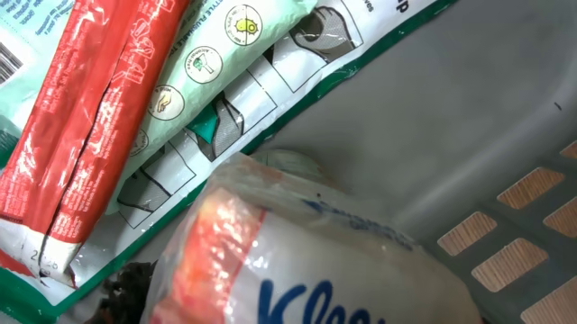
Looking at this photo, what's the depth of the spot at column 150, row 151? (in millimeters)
109 millimetres
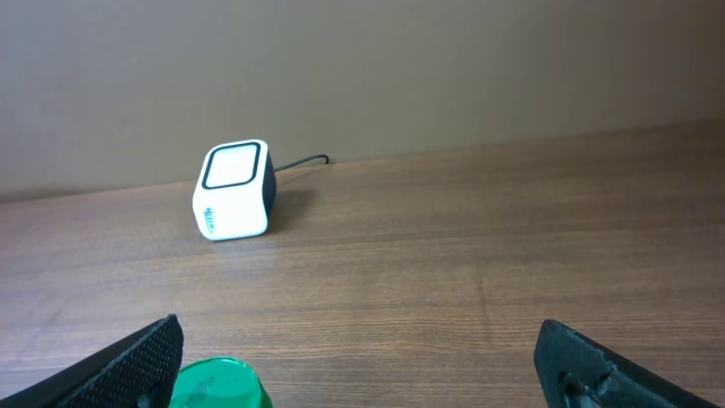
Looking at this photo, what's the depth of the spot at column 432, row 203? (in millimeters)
468 millimetres
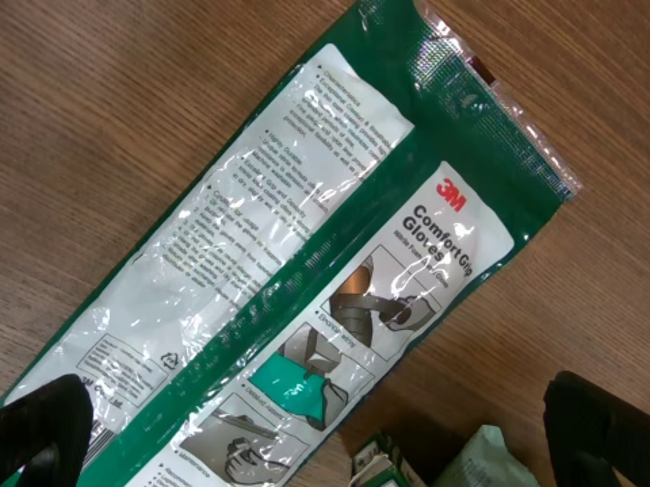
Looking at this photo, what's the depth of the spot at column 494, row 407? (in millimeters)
248 millimetres
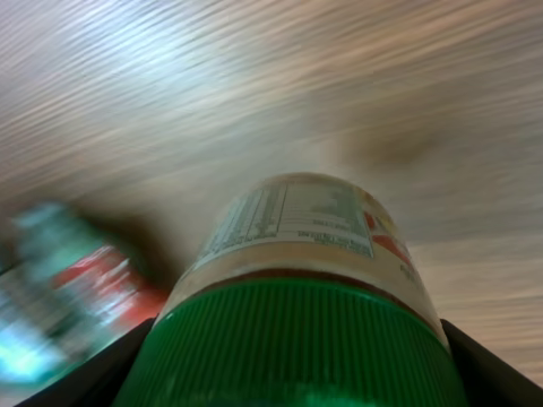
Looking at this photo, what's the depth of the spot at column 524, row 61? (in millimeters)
121 millimetres
